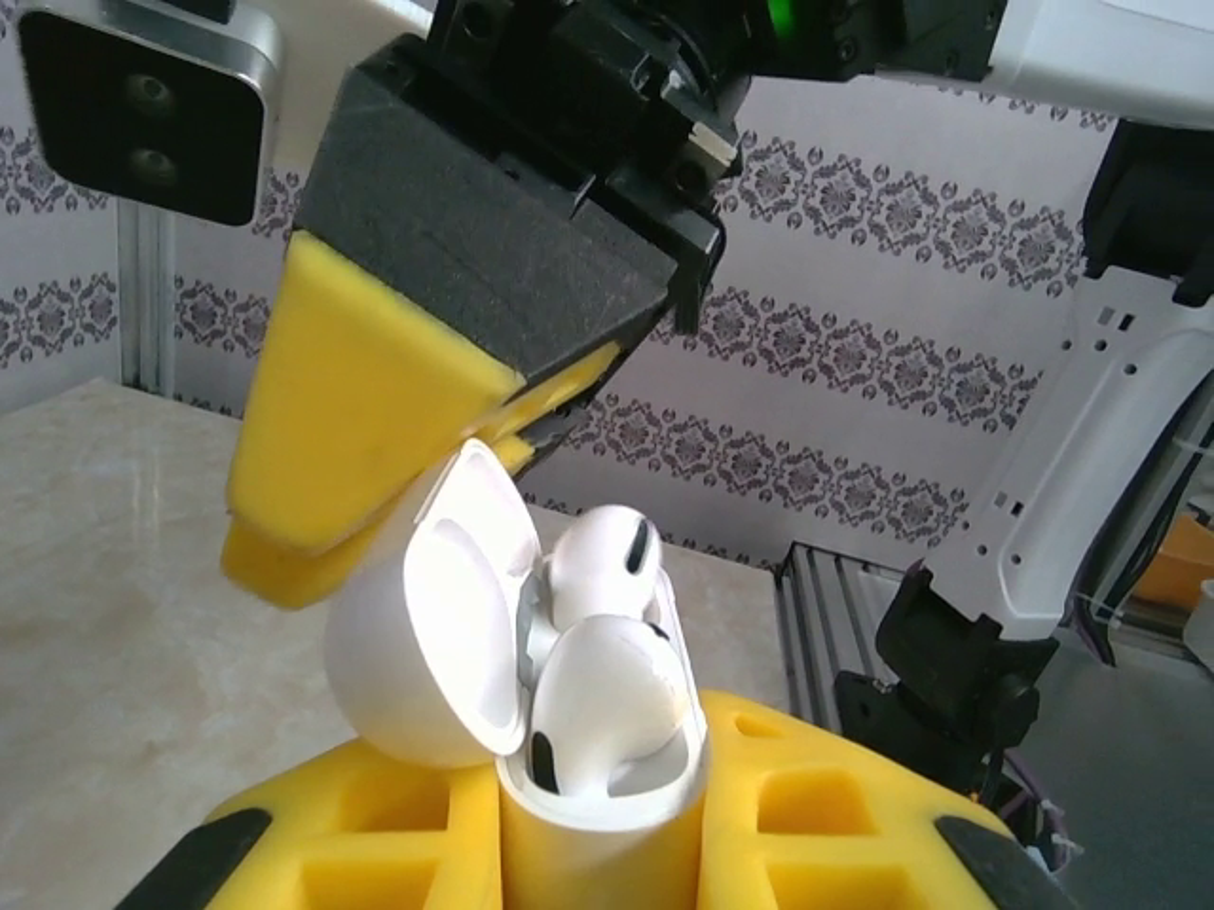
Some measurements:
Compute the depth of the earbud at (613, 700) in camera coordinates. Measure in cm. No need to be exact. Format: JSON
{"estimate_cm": 7}
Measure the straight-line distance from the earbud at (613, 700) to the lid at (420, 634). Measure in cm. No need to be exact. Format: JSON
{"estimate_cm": 2}
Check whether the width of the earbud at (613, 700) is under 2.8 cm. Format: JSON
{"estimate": true}
